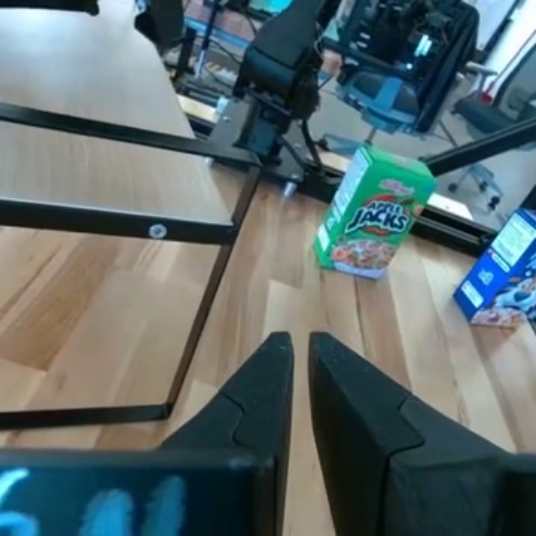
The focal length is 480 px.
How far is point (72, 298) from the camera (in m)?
0.35
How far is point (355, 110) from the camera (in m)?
3.08
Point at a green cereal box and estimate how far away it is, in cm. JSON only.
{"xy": [387, 185], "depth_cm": 45.4}
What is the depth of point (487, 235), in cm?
67.1
